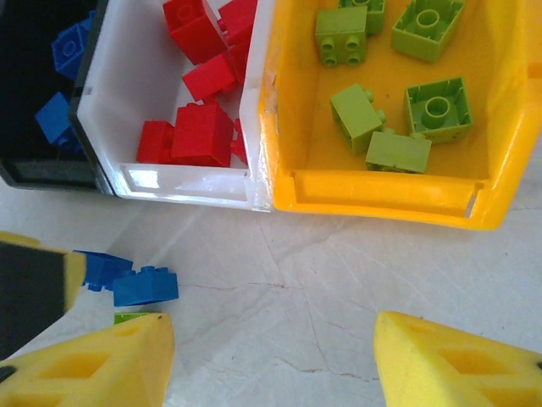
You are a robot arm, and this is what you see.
Between the yellow bin at 466,190 and the blue brick at 151,286, the one closer to the camera is the yellow bin.
The white plastic bin at 134,85 has a depth from the camera of 234 mm.
The distance separating the yellow bin at 466,190 and the white plastic bin at 134,85 is roughly 219 mm.
The estimated width of the blue brick at 151,286 is 24 mm.
